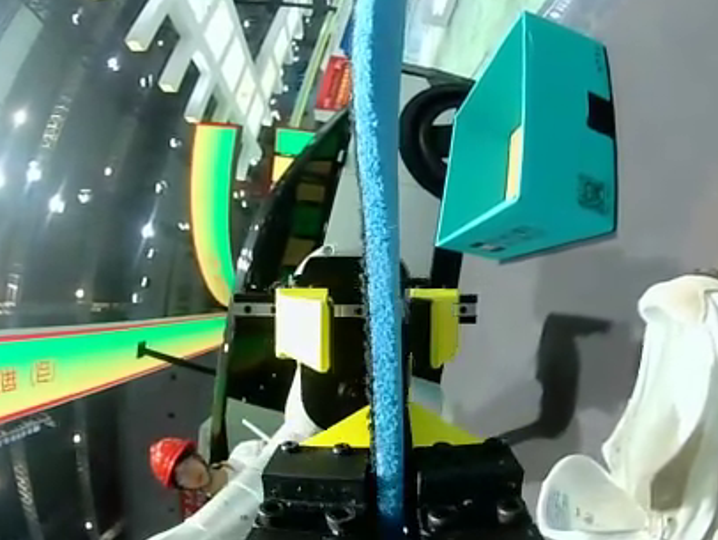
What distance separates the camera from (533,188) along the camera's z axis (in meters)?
0.363

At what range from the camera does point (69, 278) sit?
476.7 cm

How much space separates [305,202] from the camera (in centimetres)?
283.1

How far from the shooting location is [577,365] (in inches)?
15.73

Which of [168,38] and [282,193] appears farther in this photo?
[168,38]

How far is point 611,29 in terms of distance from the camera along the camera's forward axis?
1.224ft

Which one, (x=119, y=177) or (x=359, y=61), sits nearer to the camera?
(x=359, y=61)

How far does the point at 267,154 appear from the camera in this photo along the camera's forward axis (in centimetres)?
657.3

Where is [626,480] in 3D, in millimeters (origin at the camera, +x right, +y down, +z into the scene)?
(170, 139, 168)

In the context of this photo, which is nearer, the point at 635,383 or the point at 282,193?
the point at 635,383

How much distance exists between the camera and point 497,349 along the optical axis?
25.96 inches

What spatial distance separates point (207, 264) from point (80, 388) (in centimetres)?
325.4

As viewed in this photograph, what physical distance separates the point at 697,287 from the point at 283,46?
8.199 metres

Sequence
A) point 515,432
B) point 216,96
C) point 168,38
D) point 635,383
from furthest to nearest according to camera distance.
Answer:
point 216,96, point 168,38, point 515,432, point 635,383

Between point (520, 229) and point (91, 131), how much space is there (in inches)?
253.95

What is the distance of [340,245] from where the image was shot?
8.780 ft

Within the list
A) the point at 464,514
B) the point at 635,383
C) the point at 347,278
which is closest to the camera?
the point at 464,514

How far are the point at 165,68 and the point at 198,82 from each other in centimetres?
84.7

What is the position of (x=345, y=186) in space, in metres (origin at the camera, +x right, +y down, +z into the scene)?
(-0.102, -0.607, 2.700)

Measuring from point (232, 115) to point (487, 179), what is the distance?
718.5cm

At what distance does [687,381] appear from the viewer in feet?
0.525

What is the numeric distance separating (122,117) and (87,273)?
263.2cm

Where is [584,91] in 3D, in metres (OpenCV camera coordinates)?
(0.286, -0.234, 0.381)
